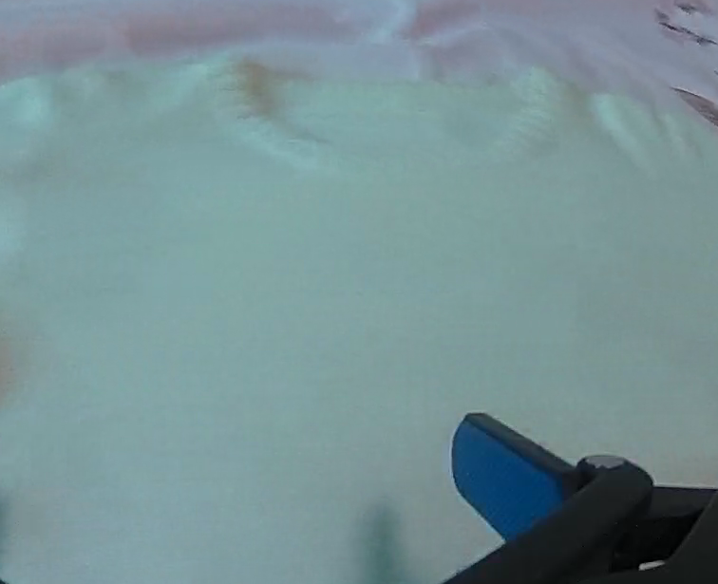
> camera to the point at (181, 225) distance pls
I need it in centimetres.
25
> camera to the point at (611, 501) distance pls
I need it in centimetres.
9
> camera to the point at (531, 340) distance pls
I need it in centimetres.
25
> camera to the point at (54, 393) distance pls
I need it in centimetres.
20
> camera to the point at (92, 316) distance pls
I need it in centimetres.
22
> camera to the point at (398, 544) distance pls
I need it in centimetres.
19
